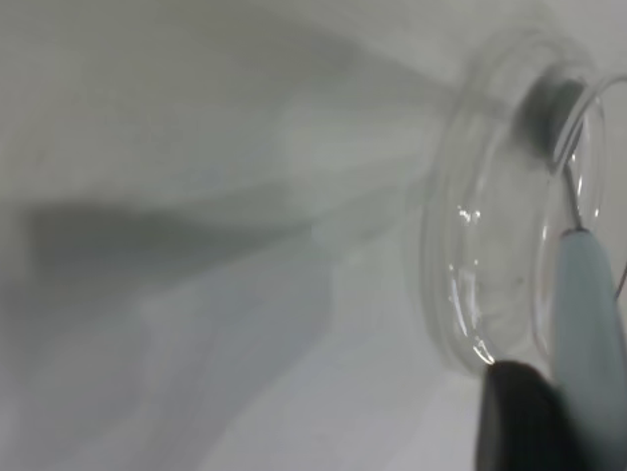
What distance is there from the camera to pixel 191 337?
13.9 cm

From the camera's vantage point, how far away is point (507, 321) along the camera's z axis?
0.24 metres

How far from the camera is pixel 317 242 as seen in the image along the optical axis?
0.529 ft

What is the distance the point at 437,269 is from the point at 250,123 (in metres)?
0.08

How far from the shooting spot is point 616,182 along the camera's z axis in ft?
0.94

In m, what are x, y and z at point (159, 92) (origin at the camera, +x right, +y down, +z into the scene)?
(-0.023, -0.021, 0.124)

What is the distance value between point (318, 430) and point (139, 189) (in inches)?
2.94

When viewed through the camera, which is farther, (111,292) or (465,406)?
(465,406)

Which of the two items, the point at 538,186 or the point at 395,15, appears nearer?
the point at 395,15

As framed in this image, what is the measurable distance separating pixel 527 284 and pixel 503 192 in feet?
0.12

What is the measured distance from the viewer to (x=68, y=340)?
120 millimetres

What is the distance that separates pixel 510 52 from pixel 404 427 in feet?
0.32

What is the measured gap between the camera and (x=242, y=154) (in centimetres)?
14.0

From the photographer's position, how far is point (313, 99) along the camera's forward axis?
0.15 meters

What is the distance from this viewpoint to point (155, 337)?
0.13 meters

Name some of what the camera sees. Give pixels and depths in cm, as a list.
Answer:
- lid (471, 240): 21.0 cm

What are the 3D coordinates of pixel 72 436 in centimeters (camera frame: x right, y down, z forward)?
(-3.6, 3.0, 12.4)

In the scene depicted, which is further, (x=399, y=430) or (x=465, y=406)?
(x=465, y=406)
